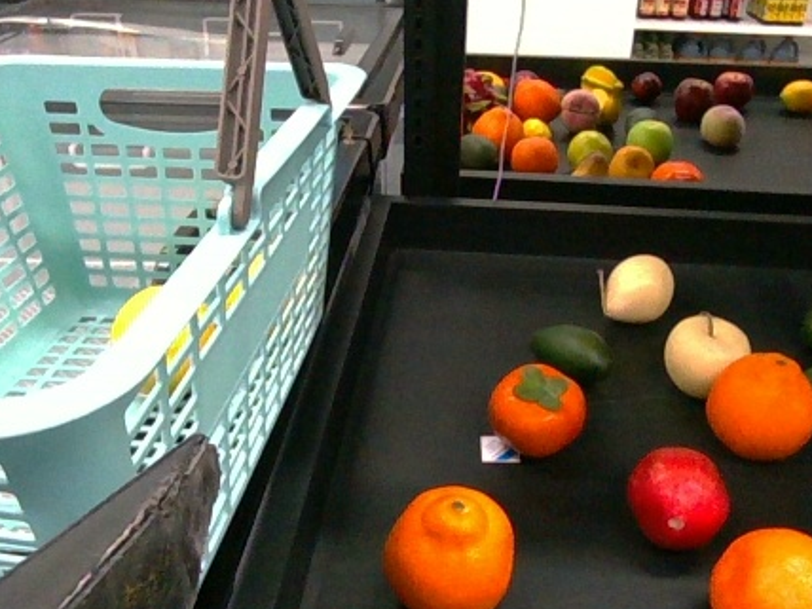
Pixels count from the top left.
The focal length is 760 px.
Q: With equal real widths, which would appear narrower in the image: the brown handle or the red pomegranate?
[A] the red pomegranate [B] the brown handle
A: A
Q: For the brown handle to have a larger x coordinate than the red pomegranate, which way must the x-axis increase across the image: left or right?
[A] left [B] right
A: A
Q: Measuring x from the photo's centre, increasing to the right, is the red pomegranate's horizontal error negative or positive?
[A] positive [B] negative
A: A
Q: Which would a lidar pulse from the camera bounce back from sooner: the red pomegranate or the brown handle?
[A] the red pomegranate [B] the brown handle
A: B
